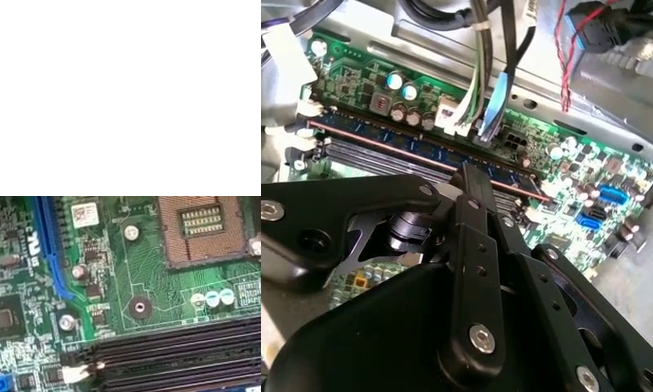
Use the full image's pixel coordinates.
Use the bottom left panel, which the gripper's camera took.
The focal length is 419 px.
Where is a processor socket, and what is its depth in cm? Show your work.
Pixel: (198, 224)
Edges: (162, 229), (241, 215)
Size in pixels = √((241 - 162)² + (229 - 215)²) = 80 px
Real size ≈ 4.0 cm
Depth = focal length × real size / size in pixels = 419 × 4.0 / 80 = 20.9 cm
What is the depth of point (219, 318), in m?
0.214
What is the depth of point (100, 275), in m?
0.214
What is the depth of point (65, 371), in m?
0.200
